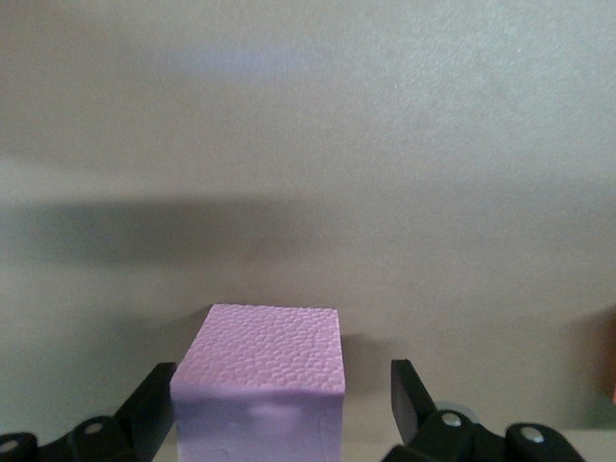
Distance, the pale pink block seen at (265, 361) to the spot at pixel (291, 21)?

13.4 centimeters

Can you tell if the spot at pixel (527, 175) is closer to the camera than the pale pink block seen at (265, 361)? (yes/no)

No

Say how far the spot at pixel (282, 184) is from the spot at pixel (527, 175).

10.8 centimeters

